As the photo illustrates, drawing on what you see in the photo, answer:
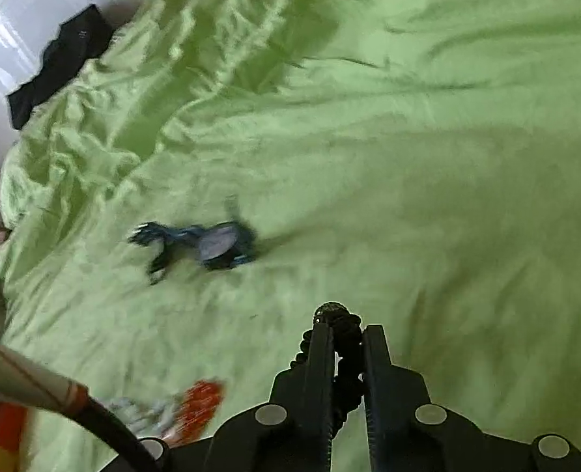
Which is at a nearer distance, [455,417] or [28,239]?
[455,417]

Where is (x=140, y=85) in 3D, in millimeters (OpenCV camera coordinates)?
(-199, -191, 467)

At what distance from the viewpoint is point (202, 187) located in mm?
386

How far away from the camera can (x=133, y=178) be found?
47.3cm

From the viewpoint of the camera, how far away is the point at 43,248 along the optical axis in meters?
0.583

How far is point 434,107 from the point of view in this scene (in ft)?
0.820

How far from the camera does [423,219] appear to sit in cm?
20.2

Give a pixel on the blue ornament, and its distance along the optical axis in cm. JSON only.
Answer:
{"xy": [202, 241], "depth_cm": 31.2}

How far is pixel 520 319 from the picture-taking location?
0.137 meters

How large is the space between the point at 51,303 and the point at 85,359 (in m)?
0.182

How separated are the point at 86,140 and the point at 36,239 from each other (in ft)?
0.652

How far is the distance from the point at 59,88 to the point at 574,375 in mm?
835

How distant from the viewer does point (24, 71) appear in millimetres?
797

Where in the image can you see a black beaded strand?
[344,368]

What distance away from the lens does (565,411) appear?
0.341ft

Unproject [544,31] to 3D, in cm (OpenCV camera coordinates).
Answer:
(16.2, -13.6, 19.8)

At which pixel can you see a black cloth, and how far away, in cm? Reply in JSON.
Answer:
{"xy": [59, 62], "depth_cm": 65.0}

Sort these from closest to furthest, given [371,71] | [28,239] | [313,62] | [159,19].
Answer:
[371,71]
[313,62]
[159,19]
[28,239]

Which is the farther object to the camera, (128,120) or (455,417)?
(128,120)

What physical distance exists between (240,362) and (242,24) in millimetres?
356
